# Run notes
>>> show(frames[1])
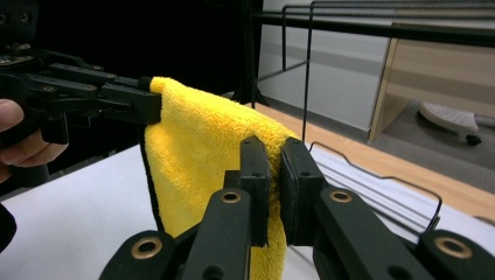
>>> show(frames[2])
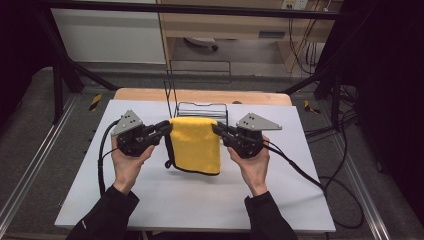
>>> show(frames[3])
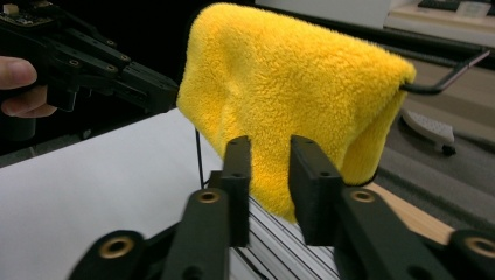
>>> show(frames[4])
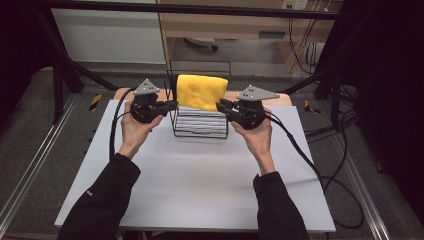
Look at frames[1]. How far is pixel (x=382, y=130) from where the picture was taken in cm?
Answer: Somewhere near 163.8 centimetres.
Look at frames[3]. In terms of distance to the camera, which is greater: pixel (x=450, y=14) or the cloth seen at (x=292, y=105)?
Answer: Pixel (x=450, y=14) is further away.
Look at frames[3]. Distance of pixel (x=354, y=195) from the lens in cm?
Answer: The depth is 6.9 centimetres.
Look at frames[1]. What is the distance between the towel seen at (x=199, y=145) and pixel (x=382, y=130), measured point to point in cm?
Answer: Around 174.4 centimetres.
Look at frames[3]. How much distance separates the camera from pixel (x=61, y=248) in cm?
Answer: I'd estimate 32.1 centimetres.
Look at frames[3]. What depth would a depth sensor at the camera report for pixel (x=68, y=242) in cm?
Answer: Roughly 32.8 centimetres from the viewpoint.
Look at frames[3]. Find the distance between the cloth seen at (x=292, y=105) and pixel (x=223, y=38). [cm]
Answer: I'd say 6.5 centimetres.
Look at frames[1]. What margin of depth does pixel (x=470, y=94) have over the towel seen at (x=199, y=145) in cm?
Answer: 96.9 centimetres, approximately.
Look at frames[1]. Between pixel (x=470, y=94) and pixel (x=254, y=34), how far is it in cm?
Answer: Roughly 117.4 centimetres in a straight line.
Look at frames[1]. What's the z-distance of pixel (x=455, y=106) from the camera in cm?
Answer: Its depth is about 117.4 centimetres.
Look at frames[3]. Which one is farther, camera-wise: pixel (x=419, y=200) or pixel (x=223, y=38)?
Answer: Pixel (x=419, y=200) is further away.
